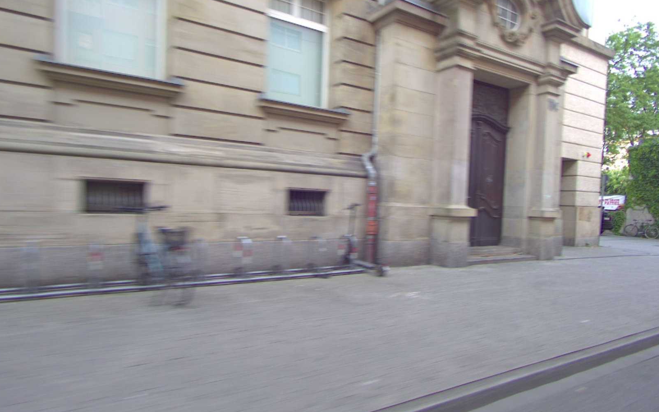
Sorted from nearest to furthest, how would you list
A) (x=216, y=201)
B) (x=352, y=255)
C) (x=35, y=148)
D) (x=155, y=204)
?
(x=35, y=148), (x=155, y=204), (x=216, y=201), (x=352, y=255)

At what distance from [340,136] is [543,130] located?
5689 mm

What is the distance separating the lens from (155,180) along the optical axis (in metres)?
6.23

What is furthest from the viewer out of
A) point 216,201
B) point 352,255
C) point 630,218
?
point 630,218

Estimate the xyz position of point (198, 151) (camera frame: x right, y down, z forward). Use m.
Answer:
(-2.21, -0.88, 6.69)

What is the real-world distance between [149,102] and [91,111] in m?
0.87

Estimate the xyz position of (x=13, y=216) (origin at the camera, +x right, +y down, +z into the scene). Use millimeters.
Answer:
(-4237, 133, 5247)

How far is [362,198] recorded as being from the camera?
28.0 feet

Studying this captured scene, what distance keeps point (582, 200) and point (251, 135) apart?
45.6ft

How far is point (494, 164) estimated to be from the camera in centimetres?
1094

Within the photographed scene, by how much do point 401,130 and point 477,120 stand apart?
2975 millimetres

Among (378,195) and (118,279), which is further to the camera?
(378,195)

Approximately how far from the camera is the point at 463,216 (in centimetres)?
890

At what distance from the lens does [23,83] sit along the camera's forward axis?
5526 millimetres

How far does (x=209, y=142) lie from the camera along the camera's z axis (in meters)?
6.91

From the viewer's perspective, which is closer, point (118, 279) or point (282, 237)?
point (118, 279)

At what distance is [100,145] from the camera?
587 centimetres

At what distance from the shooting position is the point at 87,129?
5.89m

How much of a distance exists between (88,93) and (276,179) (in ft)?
10.6

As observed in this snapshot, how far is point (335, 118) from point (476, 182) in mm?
4338

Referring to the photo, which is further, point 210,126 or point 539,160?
point 539,160

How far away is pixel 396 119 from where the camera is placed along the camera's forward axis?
8.48 meters

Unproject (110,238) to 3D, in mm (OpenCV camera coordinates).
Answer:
(-3254, 469, 5861)
